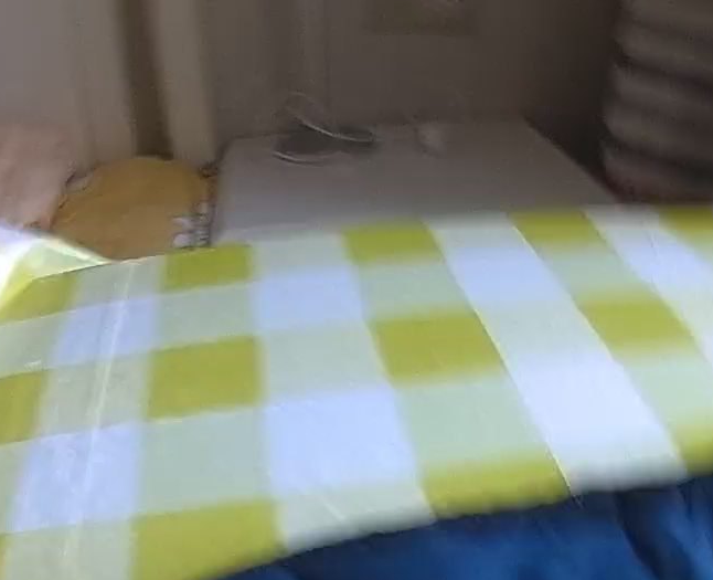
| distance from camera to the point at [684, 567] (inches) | 6.4 |
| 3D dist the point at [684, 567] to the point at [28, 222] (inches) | 32.2 |
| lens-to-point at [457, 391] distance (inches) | 11.8 |
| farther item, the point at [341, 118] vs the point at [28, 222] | point at [341, 118] |
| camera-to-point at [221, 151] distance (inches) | 42.4 |
